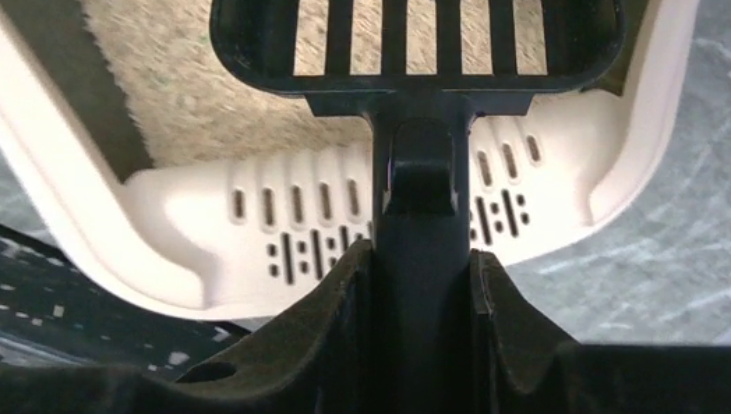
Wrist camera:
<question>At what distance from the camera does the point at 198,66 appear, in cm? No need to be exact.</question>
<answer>29</answer>
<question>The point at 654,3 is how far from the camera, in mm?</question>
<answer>213</answer>
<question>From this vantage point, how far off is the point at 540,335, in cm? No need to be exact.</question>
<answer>9</answer>
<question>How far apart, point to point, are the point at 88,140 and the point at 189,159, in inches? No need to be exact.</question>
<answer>3</answer>
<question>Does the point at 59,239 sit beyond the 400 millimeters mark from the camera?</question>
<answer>Nope.</answer>
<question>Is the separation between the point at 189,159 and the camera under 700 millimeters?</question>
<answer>Yep.</answer>
